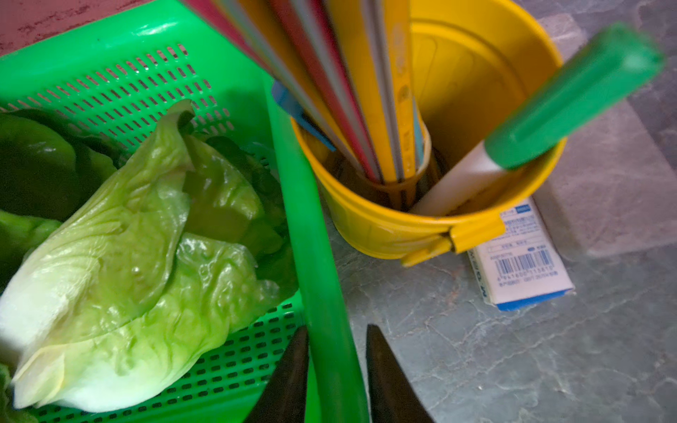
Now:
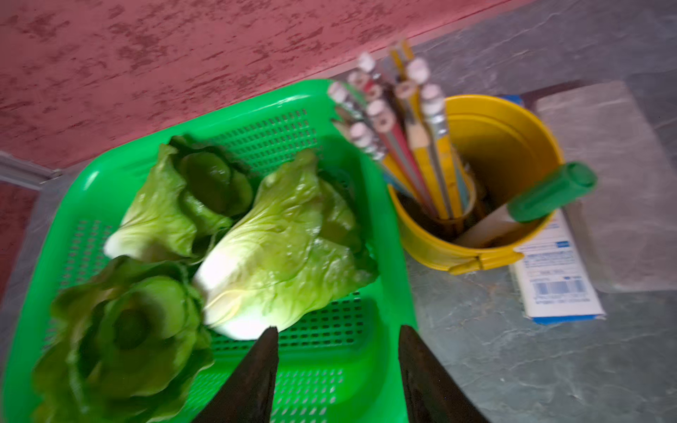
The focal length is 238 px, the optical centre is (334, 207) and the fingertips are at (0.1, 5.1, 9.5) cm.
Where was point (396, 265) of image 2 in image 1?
[320, 264]
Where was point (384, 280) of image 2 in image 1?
[305, 289]
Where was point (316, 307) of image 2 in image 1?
[210, 347]
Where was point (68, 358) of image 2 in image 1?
out of view
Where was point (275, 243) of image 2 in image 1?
[116, 253]
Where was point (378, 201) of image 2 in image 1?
[289, 166]
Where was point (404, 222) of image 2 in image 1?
[333, 193]
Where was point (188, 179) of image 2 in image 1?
out of view
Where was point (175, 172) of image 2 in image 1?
out of view
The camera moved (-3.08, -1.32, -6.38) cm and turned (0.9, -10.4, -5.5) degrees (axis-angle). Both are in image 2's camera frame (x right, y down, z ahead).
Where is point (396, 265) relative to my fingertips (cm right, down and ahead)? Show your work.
Match in image 1: (320, 264)
Lens distortion: small
With the camera's turn undone = (320, 264) rotated by (-0.9, 10.4, 5.5) degrees = (358, 269)
Parallax in x = 358 - 396 = -38 px
Pixels from centre = 358 - 334 = 24 px
Depth = (focal length * move right - pixels from centre * move ahead) / parallax = (238 * (-3.08) - 24 * (-6.38)) / (-38) = (-733.04 - (-153.12)) / (-38) = -579.92 / (-38) = 15.3 cm
Right of the camera: about 4.0 cm
Down from the camera: about 3.5 cm
From the fingertips = (right, down, depth) - fingertips = (4.0, 3.5, 15.3) - (0.1, 5.1, 9.5) = (3.9, -1.6, 5.8) cm
Would closing now pinch that exact spot? no
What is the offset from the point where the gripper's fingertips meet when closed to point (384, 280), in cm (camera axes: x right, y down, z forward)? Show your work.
Match in image 1: (305, 289)
Lens distortion: small
With the camera's turn undone = (305, 289) rotated by (-0.9, 10.4, 5.5) degrees = (340, 291)
Parallax in x = 340 - 384 = -44 px
Pixels from centre = 340 - 334 = 6 px
Depth = (focal length * move right - pixels from centre * move ahead) / parallax = (238 * (-3.08) - 6 * (-6.38)) / (-44) = (-733.04 - (-38.28)) / (-44) = -694.76 / (-44) = 15.8 cm
Right of the camera: about 3.4 cm
Down from the camera: about 4.5 cm
From the fingertips = (right, down, depth) - fingertips = (3.4, 4.5, 15.8) - (0.1, 5.1, 9.5) = (3.3, -0.6, 6.3) cm
Would closing now pinch that exact spot? no
